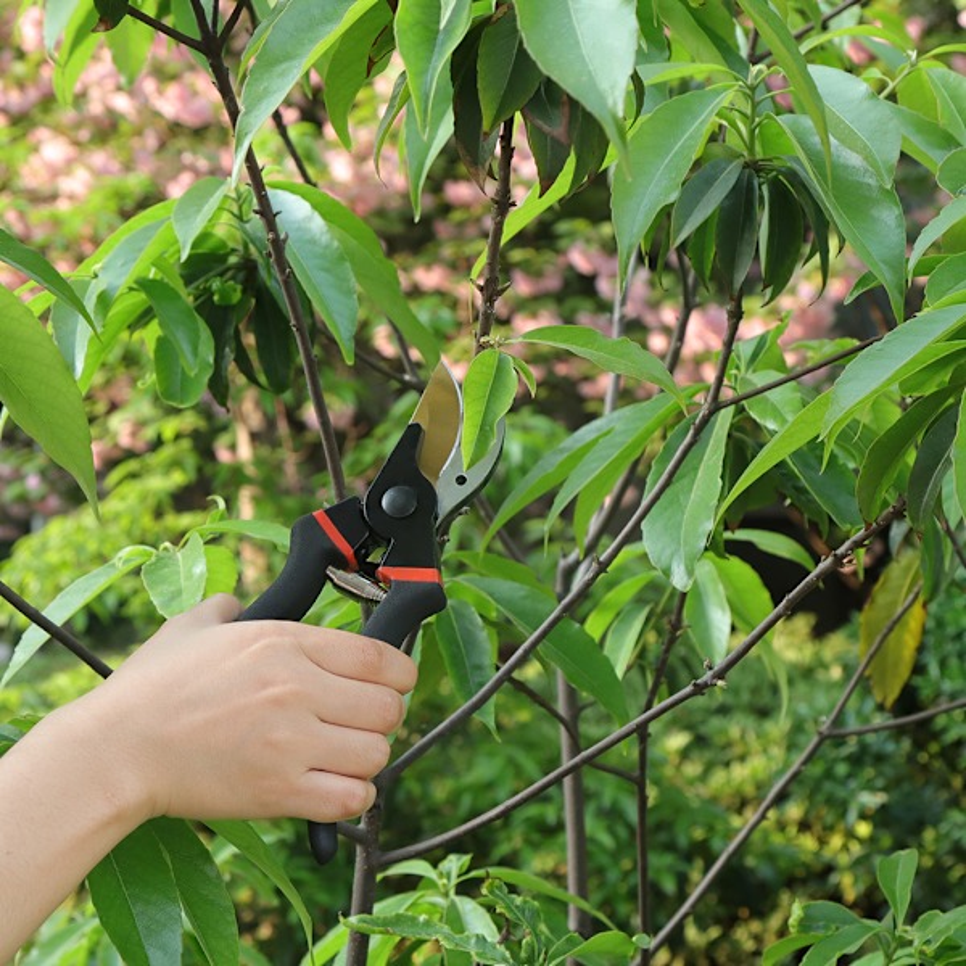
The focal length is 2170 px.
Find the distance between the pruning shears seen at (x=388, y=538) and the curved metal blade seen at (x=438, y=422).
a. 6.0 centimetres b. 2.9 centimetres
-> a
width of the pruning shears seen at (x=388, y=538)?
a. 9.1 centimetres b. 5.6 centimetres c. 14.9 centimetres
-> b
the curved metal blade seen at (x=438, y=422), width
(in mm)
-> 21 millimetres
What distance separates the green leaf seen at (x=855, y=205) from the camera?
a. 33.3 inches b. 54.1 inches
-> a
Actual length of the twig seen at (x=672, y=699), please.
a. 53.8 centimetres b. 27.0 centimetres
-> b
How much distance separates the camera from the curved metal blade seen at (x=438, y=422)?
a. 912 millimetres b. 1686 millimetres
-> a
